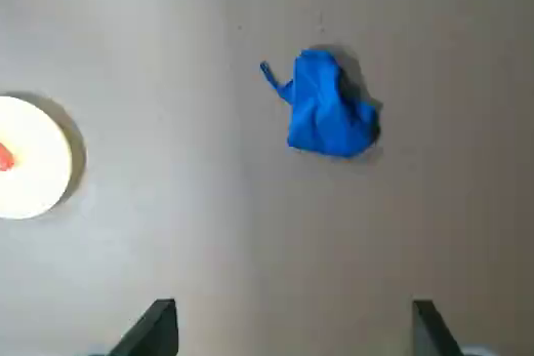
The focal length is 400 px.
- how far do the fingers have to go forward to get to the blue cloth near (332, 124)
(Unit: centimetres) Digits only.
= 40.5
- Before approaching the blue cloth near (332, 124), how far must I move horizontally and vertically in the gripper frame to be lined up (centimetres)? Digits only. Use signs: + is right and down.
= (2.6, -6.4)
